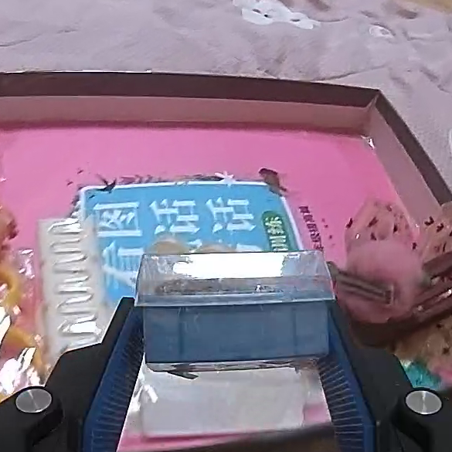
the small box near 215,310 depth: 99 mm
the small box near 215,310_width: 26 mm
the small box near 215,310 major axis length: 41 mm
